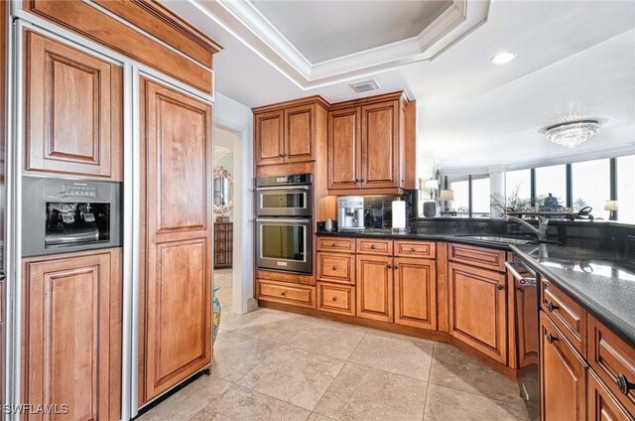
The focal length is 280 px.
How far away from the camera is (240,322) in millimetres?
2953

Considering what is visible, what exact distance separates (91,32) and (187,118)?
59cm

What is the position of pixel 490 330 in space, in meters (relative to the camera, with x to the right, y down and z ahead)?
(1.27, 0.87, 2.03)

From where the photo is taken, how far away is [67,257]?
1290 millimetres

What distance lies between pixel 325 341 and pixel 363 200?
153cm

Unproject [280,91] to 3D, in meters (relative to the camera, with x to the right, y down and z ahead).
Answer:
(-0.39, -1.23, 2.89)

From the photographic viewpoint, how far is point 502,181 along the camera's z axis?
9.37m

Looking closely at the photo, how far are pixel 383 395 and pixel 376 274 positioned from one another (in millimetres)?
1119

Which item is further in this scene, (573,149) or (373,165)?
(573,149)

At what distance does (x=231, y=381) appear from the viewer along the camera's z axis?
191 centimetres

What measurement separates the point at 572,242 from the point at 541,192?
332 inches

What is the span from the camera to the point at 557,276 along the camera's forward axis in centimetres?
108

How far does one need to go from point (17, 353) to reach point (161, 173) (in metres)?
1.00

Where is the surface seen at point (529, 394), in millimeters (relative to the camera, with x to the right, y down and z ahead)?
(1133, 984, 1483)

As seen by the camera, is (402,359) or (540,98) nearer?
(402,359)

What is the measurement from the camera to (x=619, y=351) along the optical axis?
692 millimetres

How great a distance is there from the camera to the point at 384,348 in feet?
7.86

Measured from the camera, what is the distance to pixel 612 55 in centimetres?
262

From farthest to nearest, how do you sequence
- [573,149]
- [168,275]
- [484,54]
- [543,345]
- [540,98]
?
[573,149], [540,98], [484,54], [168,275], [543,345]

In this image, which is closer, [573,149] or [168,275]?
[168,275]

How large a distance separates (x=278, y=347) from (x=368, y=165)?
202cm

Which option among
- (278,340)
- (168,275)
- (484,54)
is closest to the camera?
(168,275)

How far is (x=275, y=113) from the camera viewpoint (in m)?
3.25
